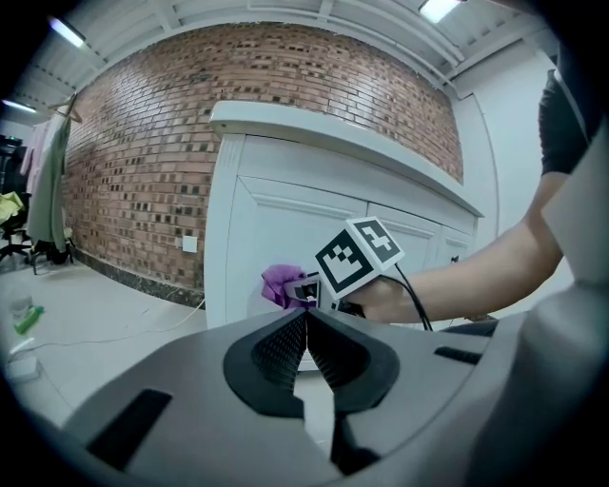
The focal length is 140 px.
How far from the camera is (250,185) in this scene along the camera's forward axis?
261mm

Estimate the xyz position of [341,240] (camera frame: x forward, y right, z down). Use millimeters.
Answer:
(150, 38, -1)

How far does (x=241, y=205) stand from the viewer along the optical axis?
0.264 metres

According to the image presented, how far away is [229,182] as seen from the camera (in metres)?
0.253

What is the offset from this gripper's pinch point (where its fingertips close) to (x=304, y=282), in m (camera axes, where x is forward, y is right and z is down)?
(0.102, -0.010, 0.011)

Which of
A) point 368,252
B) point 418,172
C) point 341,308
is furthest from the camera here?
point 418,172

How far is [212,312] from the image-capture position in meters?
0.277

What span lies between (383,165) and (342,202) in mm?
143

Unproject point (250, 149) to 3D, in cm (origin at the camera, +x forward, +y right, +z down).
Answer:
(25.2, -11.0, -18.3)

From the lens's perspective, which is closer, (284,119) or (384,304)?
(384,304)

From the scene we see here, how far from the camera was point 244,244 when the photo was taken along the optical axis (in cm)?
27.6

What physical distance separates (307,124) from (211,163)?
2.206ft

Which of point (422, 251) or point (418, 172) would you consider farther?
point (422, 251)

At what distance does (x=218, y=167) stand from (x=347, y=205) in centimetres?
28.0

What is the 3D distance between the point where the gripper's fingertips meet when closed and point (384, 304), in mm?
95

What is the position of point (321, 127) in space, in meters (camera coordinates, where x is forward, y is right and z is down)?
(0.225, 0.029, -0.208)

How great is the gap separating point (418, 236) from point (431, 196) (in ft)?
0.431

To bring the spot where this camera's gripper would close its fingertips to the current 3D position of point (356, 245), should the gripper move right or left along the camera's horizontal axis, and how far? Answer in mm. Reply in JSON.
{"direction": "right", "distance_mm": 43}

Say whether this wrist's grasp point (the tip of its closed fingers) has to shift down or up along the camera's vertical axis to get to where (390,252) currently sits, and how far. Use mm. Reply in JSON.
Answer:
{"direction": "up", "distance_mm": 40}

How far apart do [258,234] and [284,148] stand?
0.601 ft

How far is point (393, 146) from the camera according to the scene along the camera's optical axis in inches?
9.99

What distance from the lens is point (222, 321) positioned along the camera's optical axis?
0.930ft

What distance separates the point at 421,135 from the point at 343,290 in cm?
142.5

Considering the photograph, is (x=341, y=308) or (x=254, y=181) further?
(x=254, y=181)

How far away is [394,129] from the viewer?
0.766m

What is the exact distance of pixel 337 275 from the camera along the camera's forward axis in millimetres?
151

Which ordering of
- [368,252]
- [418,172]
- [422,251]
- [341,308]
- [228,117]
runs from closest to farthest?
1. [368,252]
2. [341,308]
3. [228,117]
4. [418,172]
5. [422,251]
